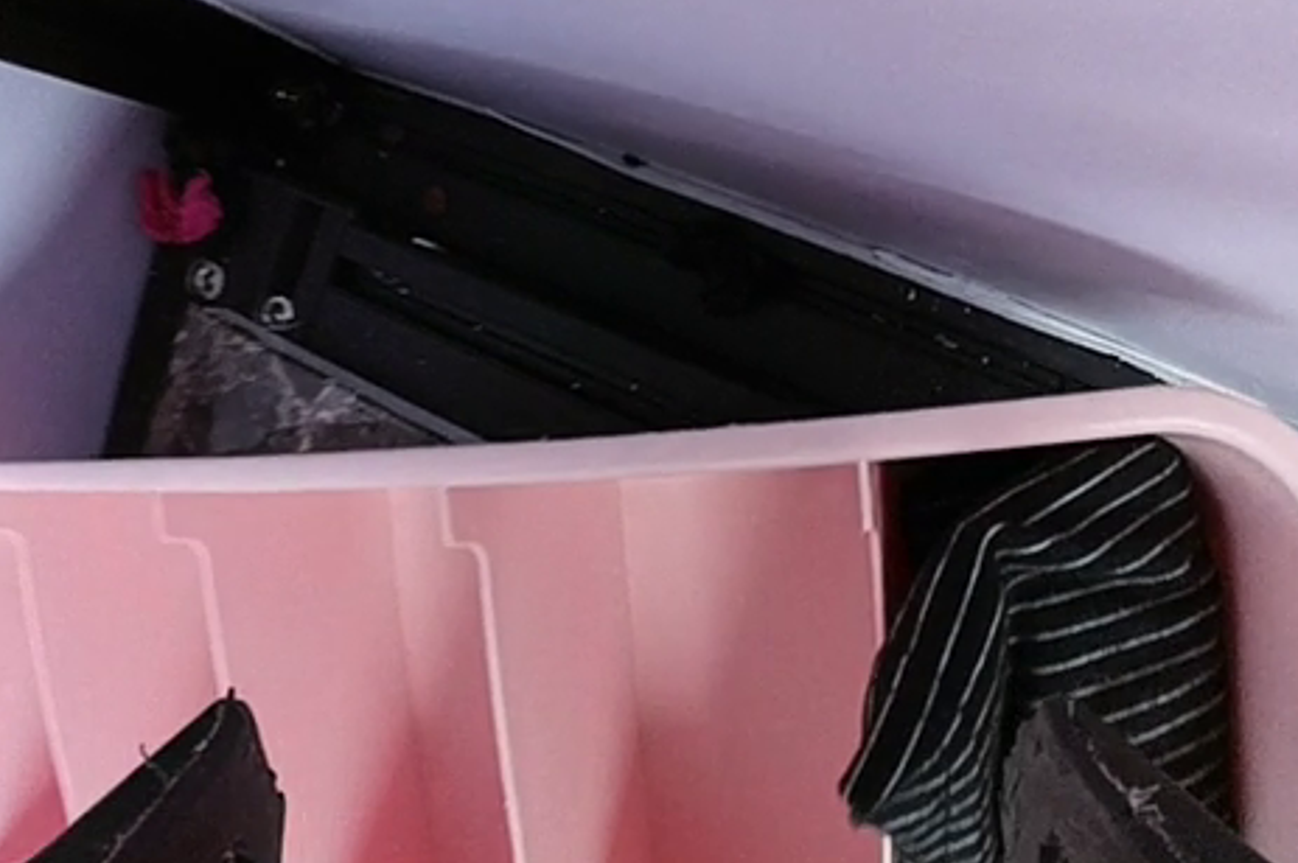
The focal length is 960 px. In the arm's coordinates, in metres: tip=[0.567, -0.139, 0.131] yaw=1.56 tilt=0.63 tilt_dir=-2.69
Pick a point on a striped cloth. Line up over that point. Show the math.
Striped cloth: pixel (1069, 587)
Going straight down, the gripper lands at: (794, 618)
Gap right in the picture ~ 0.050 m
Gap up in the picture ~ 0.017 m
Picture right, in the arm's axes = (cos(yaw), sin(yaw)) = (cos(1.56), sin(1.56)) = (0.011, 1.000)
Picture up, in the arm's axes = (-sin(yaw), cos(yaw)) = (-1.000, 0.011)
Move = gap right * picture right + gap up * picture up = 0.050 * (0.011, 1.000) + 0.017 * (-1.000, 0.011) = (-0.016, 0.050) m
Target = tip + move = (0.567, -0.139) + (-0.016, 0.050) = (0.551, -0.089) m
Distance to move = sqrt((-0.016)**2 + 0.050**2) = 0.052 m
Lined up already (within 0.02 m)? 0.052 >= 0.02, so no
